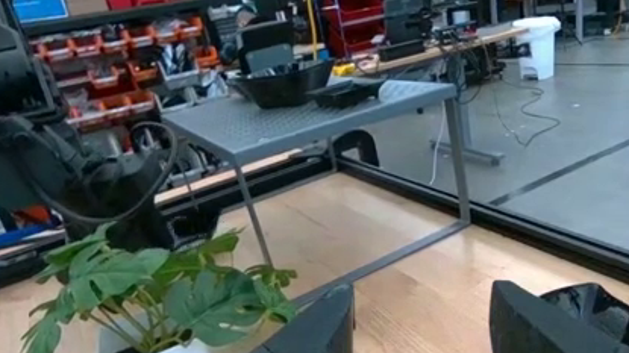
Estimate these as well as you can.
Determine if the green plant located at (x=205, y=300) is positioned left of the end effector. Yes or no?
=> yes
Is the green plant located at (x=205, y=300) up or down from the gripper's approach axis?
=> down
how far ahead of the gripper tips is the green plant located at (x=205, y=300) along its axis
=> 16.6 centimetres
